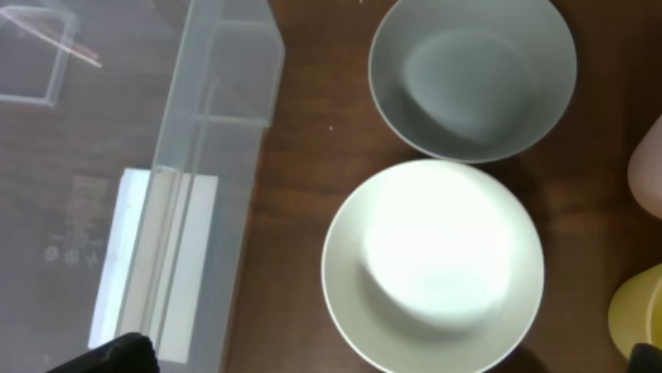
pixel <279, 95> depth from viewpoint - 35.0 centimeters
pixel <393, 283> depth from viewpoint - 30.1 centimeters
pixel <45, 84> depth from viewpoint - 38.7 centimeters
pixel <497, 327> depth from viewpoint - 26.1 centimeters
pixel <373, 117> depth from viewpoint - 33.0 centimeters
